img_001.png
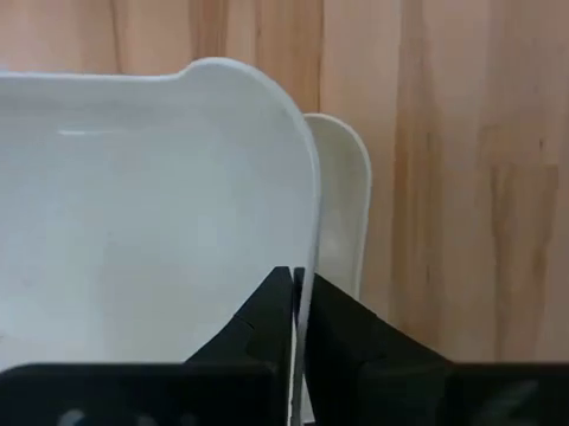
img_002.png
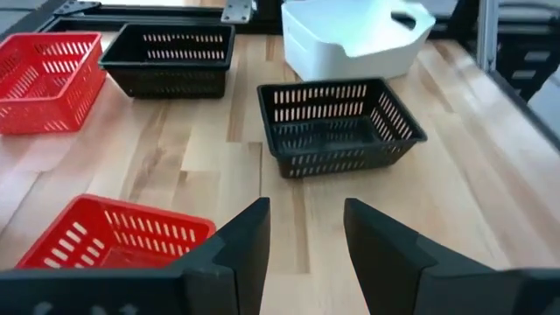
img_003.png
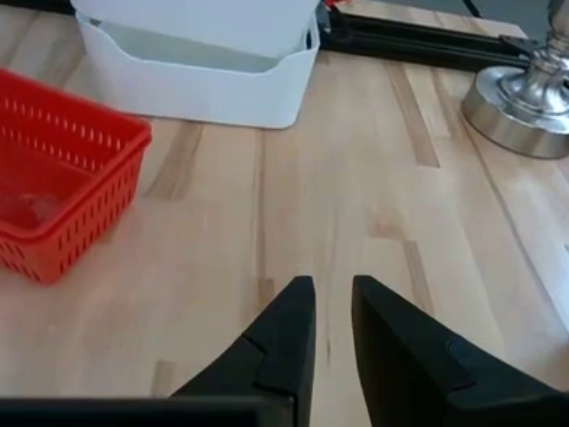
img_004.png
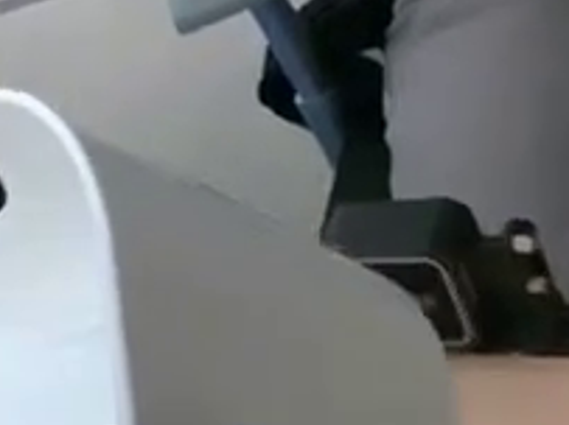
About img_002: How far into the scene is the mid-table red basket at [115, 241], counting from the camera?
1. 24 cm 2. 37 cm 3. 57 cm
1.
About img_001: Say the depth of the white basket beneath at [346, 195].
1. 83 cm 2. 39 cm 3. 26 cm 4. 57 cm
3.
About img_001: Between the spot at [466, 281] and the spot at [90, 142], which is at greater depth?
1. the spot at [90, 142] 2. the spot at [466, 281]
2.
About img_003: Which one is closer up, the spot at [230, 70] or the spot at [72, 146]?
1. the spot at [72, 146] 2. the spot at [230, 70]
1.
